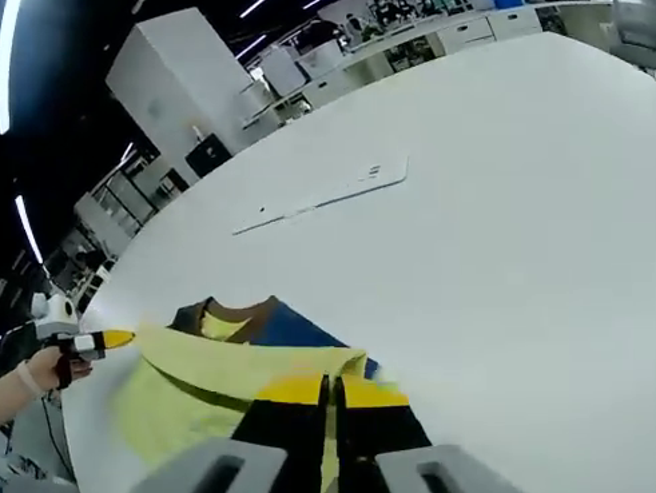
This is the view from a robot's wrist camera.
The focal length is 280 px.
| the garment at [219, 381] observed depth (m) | 0.178 |
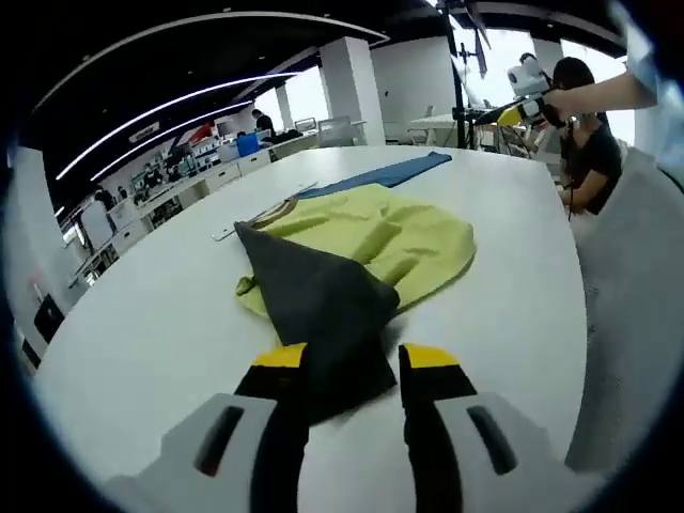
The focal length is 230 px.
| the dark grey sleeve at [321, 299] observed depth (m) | 0.171 |
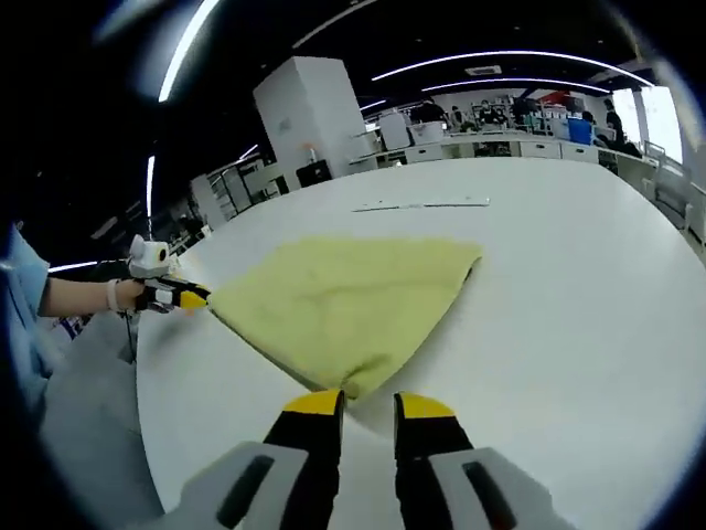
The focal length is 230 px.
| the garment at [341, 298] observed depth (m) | 0.226 |
